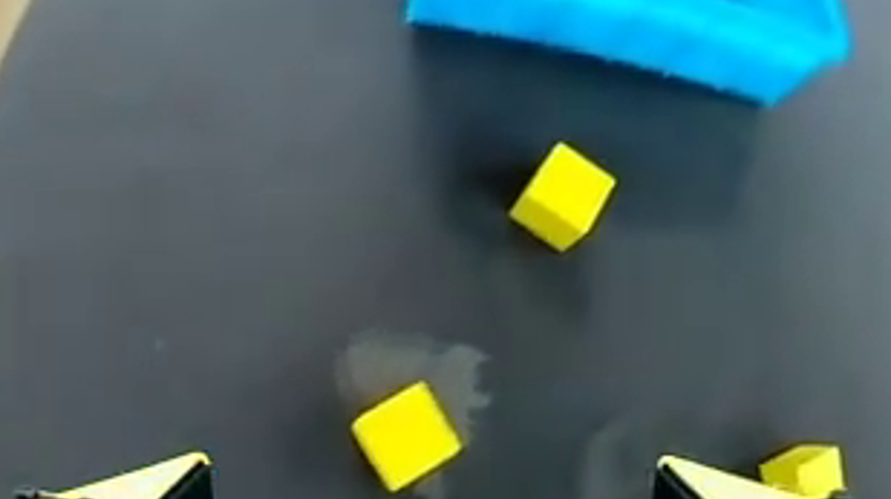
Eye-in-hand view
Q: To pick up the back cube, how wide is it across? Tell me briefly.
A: The true width of the back cube is 3.5 cm.
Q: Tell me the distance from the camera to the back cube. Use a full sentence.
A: The camera sees the back cube at a depth of 21.8 cm.
